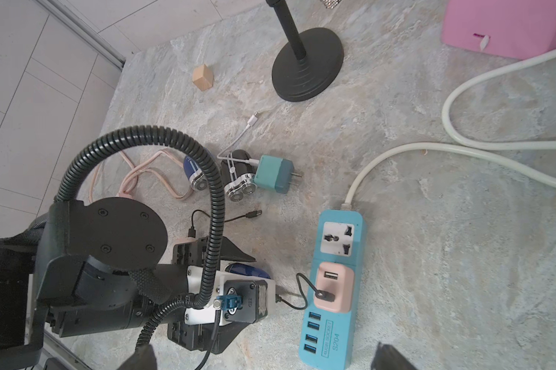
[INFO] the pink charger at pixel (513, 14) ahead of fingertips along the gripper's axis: 240 mm
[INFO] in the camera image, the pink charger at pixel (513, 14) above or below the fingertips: Above
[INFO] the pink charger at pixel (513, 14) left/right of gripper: Right
